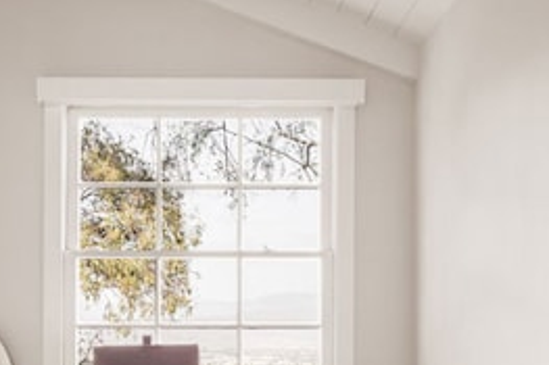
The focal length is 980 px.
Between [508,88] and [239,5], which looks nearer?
[508,88]

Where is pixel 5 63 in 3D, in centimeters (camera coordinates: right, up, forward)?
(-118, 52, 427)

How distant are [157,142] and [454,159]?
4.48 feet

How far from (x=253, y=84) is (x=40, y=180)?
1021 millimetres

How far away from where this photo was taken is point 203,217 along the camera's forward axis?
4395mm

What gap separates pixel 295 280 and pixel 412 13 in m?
1.25

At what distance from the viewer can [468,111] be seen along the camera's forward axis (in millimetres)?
3594

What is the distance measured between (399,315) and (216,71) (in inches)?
52.9

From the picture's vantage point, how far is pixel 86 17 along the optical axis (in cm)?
432

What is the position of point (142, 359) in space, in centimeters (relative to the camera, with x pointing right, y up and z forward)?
(-53, -71, 385)

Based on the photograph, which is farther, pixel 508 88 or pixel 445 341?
pixel 445 341

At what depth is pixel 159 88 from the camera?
428 cm

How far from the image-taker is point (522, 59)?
10.0 ft

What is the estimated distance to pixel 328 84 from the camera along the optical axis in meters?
4.35

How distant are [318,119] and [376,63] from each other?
1.19 ft

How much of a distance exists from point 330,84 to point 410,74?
341 mm

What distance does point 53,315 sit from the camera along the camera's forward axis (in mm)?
4153

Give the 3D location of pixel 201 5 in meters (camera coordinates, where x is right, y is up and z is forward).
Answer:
(-0.33, 0.77, 4.37)

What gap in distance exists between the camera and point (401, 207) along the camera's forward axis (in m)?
4.37

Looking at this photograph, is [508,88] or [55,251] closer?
[508,88]

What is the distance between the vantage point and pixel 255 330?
4334mm
